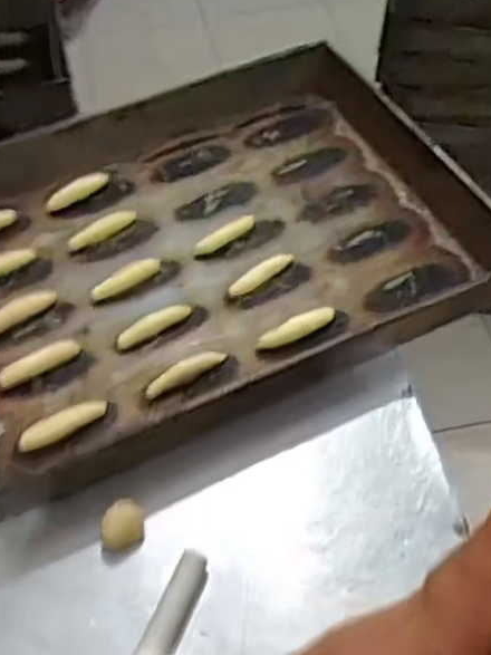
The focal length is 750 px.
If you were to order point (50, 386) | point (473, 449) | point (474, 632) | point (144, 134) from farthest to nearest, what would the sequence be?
point (473, 449) → point (144, 134) → point (50, 386) → point (474, 632)

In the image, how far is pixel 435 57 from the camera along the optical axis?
3.854 feet

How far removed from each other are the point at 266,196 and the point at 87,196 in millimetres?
181

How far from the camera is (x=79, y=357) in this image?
646 mm

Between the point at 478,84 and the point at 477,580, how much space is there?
966mm

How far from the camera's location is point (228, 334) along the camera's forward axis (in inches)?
26.25

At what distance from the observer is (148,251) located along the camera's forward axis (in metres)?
0.729

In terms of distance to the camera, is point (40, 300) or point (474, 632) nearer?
point (474, 632)

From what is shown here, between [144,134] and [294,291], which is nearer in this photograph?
[294,291]

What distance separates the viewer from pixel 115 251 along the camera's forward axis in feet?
2.399

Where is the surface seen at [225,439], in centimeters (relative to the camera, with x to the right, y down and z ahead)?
(-1.7, 9.2, 61.5)

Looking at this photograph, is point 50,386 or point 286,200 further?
point 286,200

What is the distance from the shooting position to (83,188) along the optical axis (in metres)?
0.757

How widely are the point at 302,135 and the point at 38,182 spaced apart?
291 millimetres

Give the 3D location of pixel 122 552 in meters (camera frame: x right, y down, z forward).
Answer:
(-0.092, 0.168, 0.551)

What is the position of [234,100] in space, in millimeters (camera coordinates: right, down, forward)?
(-12, -242, 807)

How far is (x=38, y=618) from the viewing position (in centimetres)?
52.8

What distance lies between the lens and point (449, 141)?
4.261 ft

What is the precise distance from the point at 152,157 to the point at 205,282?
175mm

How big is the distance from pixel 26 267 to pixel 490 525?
472 mm

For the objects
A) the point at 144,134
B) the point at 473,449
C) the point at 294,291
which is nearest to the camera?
the point at 294,291

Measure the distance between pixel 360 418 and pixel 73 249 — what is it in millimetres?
319

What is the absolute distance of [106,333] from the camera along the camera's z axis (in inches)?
26.26
